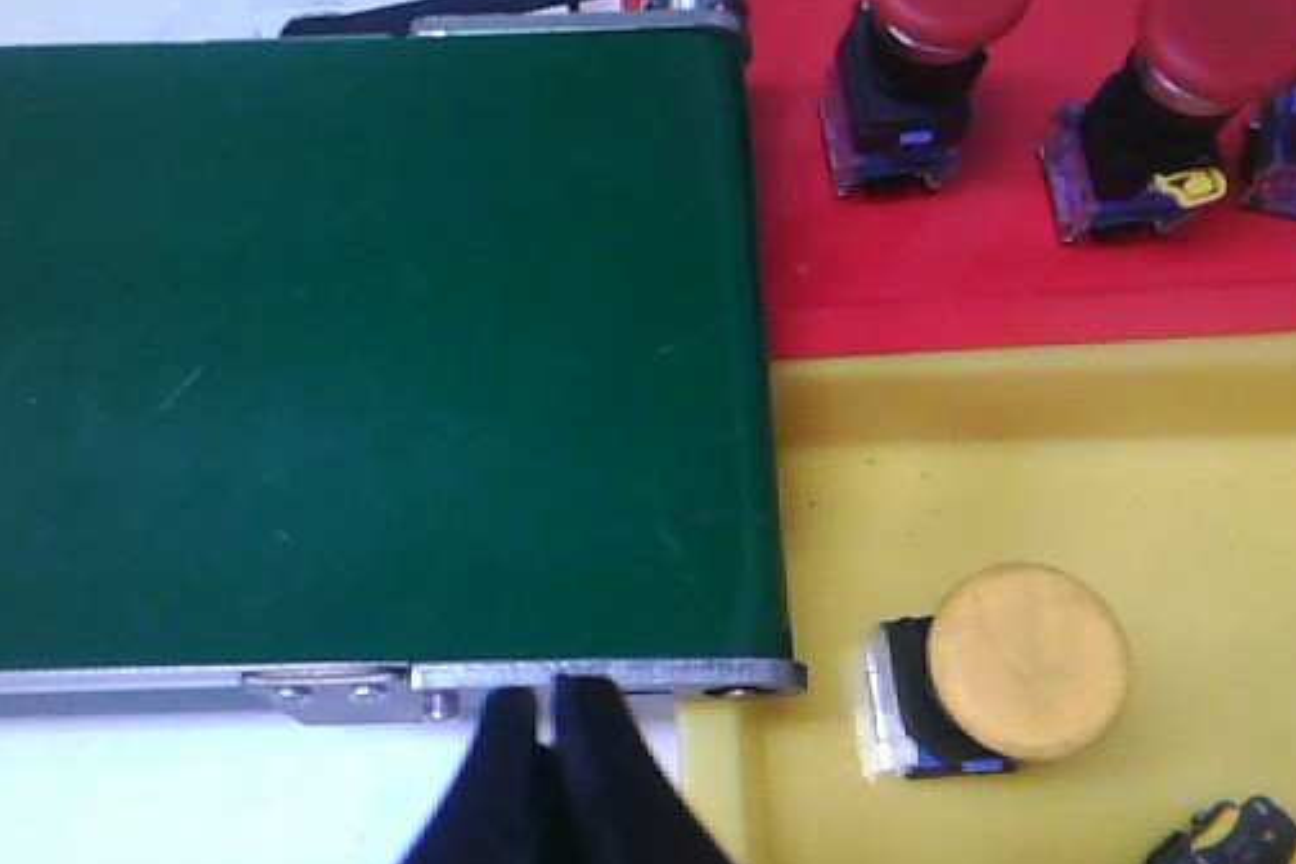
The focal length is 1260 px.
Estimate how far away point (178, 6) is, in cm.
38.9
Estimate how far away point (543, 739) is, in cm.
10.7
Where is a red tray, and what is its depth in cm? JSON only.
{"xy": [957, 268], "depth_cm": 35.3}
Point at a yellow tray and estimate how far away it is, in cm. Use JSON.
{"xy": [1194, 474], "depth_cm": 33.5}
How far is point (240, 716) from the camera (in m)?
0.32
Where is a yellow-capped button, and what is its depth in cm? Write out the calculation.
Pixel: (1027, 646)
Opposite edges: (977, 736), (1080, 582)
Size in pixels = √((1080 − 977)² + (736 − 582)²) = 185 px
True size ≈ 3.7 cm
Depth = focal length × true size / size in pixels = 1260 × 3.7 / 185 = 25.2 cm
